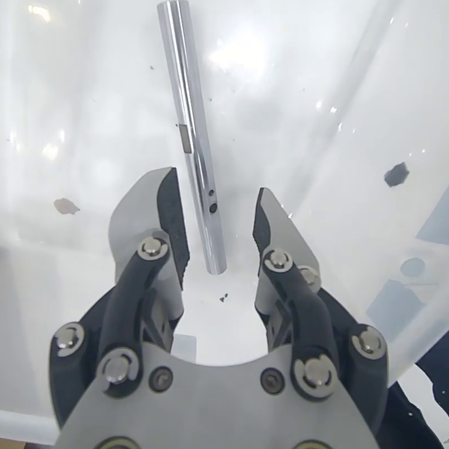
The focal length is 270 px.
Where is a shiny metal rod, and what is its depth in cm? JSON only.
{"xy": [175, 15], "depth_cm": 11.7}
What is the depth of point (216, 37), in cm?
12.8
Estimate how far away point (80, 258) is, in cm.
17.8
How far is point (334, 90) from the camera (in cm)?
14.1
